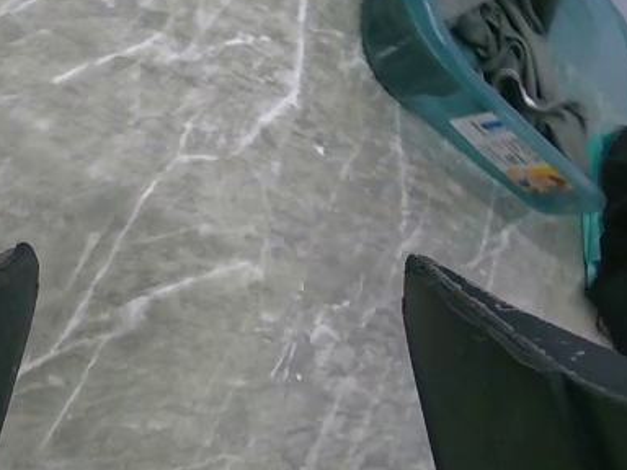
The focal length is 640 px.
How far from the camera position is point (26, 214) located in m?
0.305

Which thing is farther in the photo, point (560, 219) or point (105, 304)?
point (560, 219)

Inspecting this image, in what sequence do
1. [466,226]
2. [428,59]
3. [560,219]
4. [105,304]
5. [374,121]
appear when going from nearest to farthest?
1. [105,304]
2. [428,59]
3. [374,121]
4. [466,226]
5. [560,219]

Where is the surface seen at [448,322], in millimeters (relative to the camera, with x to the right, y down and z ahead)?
(24, 16, 122)

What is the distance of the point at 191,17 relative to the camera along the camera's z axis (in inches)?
15.69

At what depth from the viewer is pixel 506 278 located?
0.597m

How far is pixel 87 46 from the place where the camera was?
1.125 ft

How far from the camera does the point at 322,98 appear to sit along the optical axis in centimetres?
47.1

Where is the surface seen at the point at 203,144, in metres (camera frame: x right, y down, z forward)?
(-0.068, -0.056, 0.388)

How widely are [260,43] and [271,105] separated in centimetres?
4.5

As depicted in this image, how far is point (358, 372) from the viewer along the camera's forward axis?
0.447 m

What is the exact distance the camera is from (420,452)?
47.5 centimetres

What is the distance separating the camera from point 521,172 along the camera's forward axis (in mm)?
570

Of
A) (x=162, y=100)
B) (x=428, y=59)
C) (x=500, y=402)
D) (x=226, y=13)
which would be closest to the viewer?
(x=500, y=402)

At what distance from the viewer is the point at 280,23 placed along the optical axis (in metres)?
0.453

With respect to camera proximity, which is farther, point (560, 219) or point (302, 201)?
point (560, 219)

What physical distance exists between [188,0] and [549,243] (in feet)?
1.435

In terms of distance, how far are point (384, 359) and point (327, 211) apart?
11.3 centimetres

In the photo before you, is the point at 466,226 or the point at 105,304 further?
the point at 466,226

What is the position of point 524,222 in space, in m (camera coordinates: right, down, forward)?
(0.200, -0.013, 0.636)

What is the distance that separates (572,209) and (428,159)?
16.4cm

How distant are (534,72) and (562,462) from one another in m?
0.614

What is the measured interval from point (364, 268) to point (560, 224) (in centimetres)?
30.9
